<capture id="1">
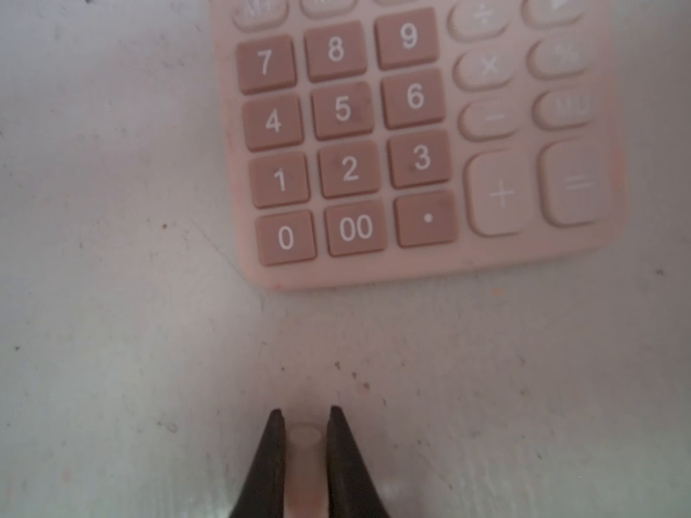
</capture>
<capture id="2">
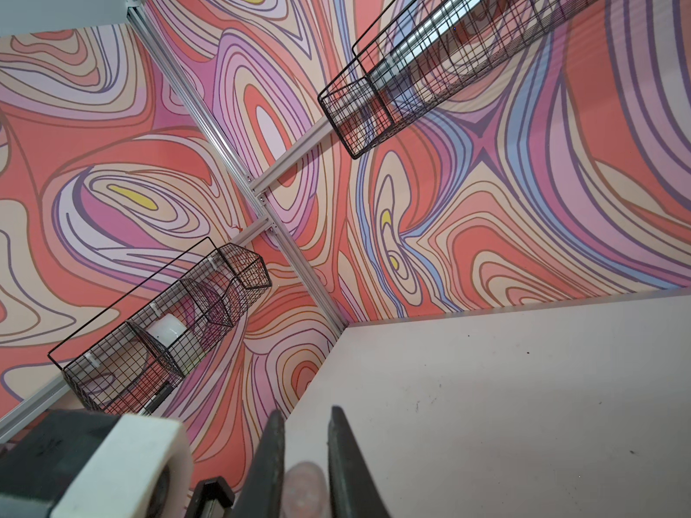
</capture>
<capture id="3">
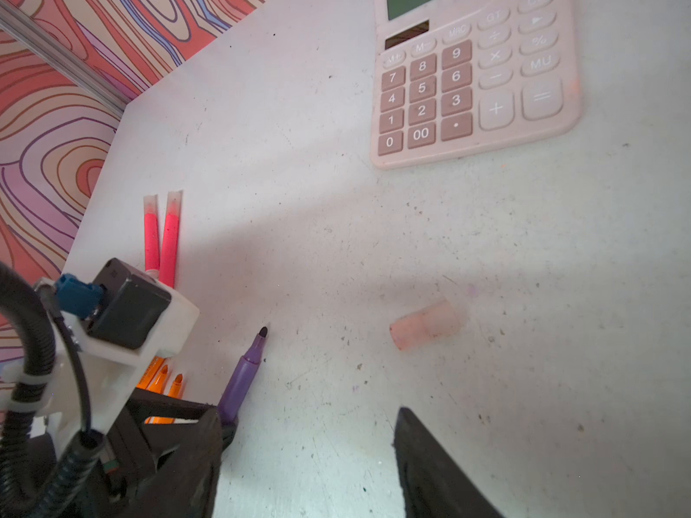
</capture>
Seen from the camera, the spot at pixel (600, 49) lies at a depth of 19.5 cm.
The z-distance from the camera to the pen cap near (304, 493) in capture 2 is 6.2 cm.
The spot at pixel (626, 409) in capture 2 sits 37.1 cm from the camera.
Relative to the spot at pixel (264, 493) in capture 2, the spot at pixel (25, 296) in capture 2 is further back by 36.6 cm.
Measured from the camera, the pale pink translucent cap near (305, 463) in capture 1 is 9.7 cm away.
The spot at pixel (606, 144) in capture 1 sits 9.7 cm from the camera.
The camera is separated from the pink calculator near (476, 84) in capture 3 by 20.1 cm.
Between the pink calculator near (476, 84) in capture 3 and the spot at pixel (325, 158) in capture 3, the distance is 12.1 cm.
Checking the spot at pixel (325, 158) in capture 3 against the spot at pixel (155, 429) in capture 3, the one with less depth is the spot at pixel (155, 429) in capture 3.
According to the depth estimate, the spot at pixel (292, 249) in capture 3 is 24.6 cm from the camera.
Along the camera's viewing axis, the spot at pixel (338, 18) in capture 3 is 32.7 cm out.
